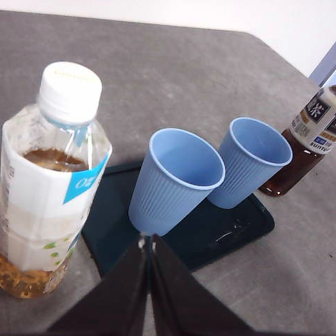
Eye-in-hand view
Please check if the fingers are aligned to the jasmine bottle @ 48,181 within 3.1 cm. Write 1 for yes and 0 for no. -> 0
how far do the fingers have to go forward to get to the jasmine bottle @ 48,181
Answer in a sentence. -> Moving straight along its axis, the tool tip reaches the level of the jasmine bottle @ 48,181 after 5.5 cm.
